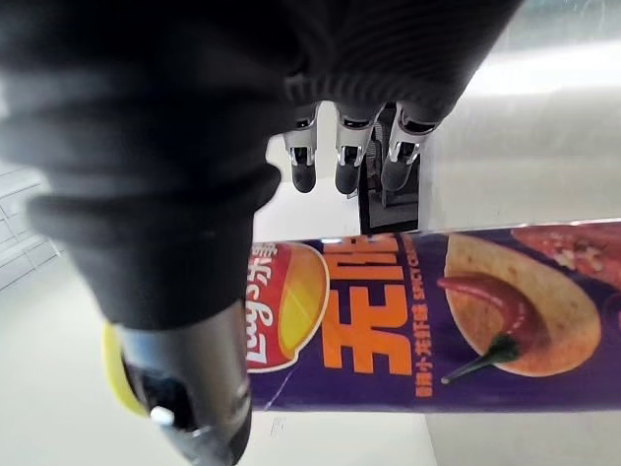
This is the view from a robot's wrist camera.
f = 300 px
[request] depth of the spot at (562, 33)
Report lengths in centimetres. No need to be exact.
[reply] Roughly 25 centimetres.
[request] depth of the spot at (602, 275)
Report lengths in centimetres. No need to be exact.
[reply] Roughly 10 centimetres.
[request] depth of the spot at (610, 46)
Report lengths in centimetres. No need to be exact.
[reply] Roughly 22 centimetres.
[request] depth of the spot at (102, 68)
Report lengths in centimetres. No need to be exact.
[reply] Roughly 4 centimetres.
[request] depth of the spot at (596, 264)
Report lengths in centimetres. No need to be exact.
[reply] Roughly 10 centimetres.
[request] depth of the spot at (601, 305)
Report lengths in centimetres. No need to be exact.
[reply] Roughly 9 centimetres.
